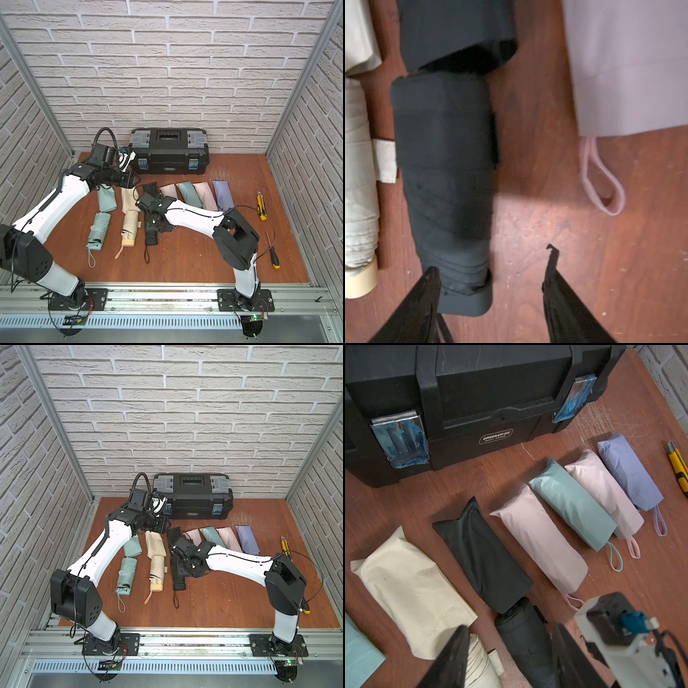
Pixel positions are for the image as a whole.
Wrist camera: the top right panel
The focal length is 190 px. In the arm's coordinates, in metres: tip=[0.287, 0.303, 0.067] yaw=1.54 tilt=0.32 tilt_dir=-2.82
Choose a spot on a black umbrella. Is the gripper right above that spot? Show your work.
Black umbrella: pixel (444, 166)
Going straight down, the gripper lands at: (504, 225)
Error right in the image ≈ -0.032 m
Error up in the image ≈ 0.049 m
Image right, in the arm's axes = (cos(yaw), sin(yaw)) = (cos(1.54), sin(1.54)) = (0.031, 1.000)
Image up, in the arm's axes = (-sin(yaw), cos(yaw)) = (-1.000, 0.031)
Move = error right · image right + error up · image up = -0.032 · (0.031, 1.000) + 0.049 · (-1.000, 0.031) = (-0.050, -0.030) m
New position = tip + move = (0.287, 0.303) + (-0.050, -0.030) = (0.237, 0.273) m
Length of the move = √((-0.050)² + (-0.030)²) = 0.058 m
Lined up (within 0.02 m)? 0.058 ≥ 0.02, so no
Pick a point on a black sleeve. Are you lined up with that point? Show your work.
Black sleeve: pixel (456, 27)
Going straight down, the gripper lands at: (504, 225)
Error right in the image ≈ -0.022 m
Error up in the image ≈ 0.113 m
Image right, in the arm's axes = (cos(yaw), sin(yaw)) = (cos(1.54), sin(1.54)) = (0.031, 1.000)
Image up, in the arm's axes = (-sin(yaw), cos(yaw)) = (-1.000, 0.031)
Move = error right · image right + error up · image up = -0.022 · (0.031, 1.000) + 0.113 · (-1.000, 0.031) = (-0.114, -0.018) m
New position = tip + move = (0.287, 0.303) + (-0.114, -0.018) = (0.173, 0.285) m
Length of the move = √((-0.114)² + (-0.018)²) = 0.115 m
Lined up (within 0.02 m)? 0.115 ≥ 0.02, so no
